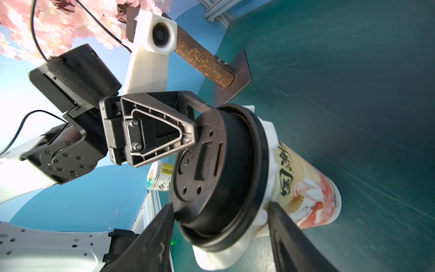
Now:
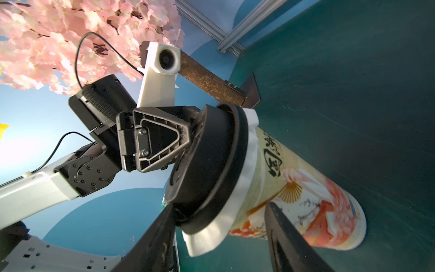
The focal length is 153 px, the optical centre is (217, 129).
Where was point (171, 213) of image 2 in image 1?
on the gripper
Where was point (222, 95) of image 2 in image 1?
[211, 72]
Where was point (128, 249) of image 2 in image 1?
[112, 222]
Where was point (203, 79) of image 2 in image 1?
[191, 53]
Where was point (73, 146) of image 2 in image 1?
[37, 120]
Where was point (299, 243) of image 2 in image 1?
on the gripper
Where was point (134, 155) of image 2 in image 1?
moved
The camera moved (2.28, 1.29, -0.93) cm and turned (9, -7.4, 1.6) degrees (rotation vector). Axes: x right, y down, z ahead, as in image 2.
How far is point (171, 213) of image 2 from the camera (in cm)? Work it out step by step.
Same point in image 1: it moves with the camera, so can't triangulate
Depth ≈ 8.8 cm
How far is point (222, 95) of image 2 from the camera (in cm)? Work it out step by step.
Same point in image 1: (211, 72)
Lens distortion: small
Corrected for the turn = (211, 72) rotated by (-9, 7.4, -1.6) degrees = (229, 98)
Parallax in x = 229 - 222 = 7 px, too small to triangulate
Depth ≈ 44.0 cm
